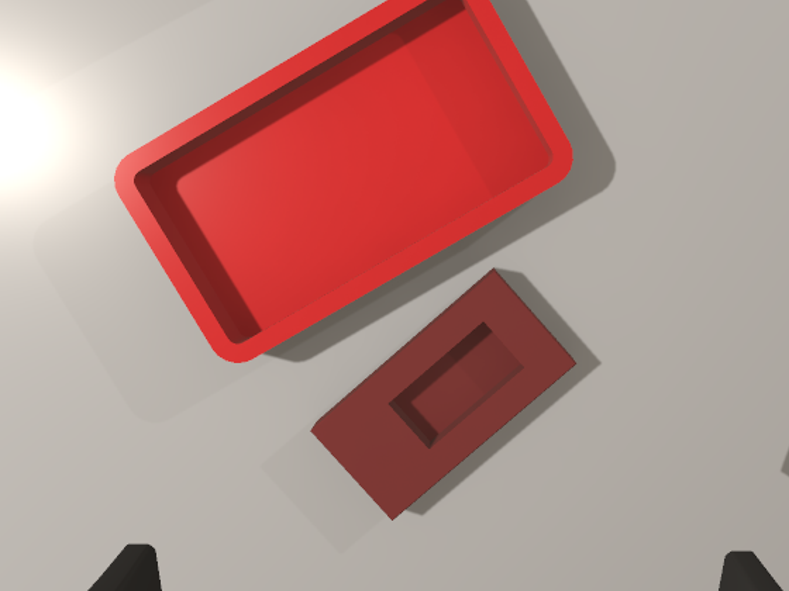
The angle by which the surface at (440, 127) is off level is 0 deg.
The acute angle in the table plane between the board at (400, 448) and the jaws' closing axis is 42 deg.
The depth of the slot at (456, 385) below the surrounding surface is 0.9 cm.
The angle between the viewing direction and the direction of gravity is 10 deg.
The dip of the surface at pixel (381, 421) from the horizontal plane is 0 deg.
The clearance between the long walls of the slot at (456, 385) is 2.5 cm.
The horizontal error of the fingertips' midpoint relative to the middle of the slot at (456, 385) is 1.2 cm.
